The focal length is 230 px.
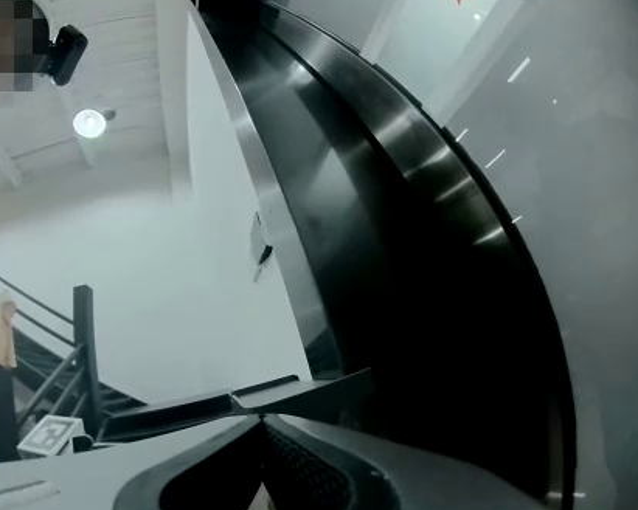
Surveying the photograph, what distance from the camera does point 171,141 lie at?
3.898 metres

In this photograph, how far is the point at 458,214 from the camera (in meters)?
0.309

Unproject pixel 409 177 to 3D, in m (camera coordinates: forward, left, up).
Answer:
(0.372, -0.142, 0.122)

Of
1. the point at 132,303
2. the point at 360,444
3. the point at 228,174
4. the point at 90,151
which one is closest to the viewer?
the point at 360,444

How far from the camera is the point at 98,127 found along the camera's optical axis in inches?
107.04

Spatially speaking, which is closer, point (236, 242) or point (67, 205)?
point (236, 242)

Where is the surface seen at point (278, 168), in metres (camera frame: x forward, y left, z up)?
(0.293, 0.047, 0.111)

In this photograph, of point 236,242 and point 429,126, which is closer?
point 429,126

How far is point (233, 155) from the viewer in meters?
0.624

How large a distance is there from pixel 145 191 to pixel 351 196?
4.769 meters

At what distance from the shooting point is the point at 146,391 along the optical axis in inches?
86.78

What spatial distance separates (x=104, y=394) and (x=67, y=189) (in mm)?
4207

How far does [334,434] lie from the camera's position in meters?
0.075

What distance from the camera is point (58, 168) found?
317.5 cm

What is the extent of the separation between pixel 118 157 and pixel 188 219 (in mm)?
2540

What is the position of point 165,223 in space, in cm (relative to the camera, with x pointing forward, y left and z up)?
(343.9, 254.0, 62.2)

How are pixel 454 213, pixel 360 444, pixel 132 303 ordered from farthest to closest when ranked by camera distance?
pixel 132 303, pixel 454 213, pixel 360 444

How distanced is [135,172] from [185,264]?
248.8 cm

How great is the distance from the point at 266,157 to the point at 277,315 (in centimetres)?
32.1

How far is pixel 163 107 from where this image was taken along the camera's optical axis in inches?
129.23

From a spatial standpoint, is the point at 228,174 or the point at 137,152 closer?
the point at 228,174

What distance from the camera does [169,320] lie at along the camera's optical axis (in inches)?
108.81

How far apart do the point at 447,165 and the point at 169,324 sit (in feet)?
11.393
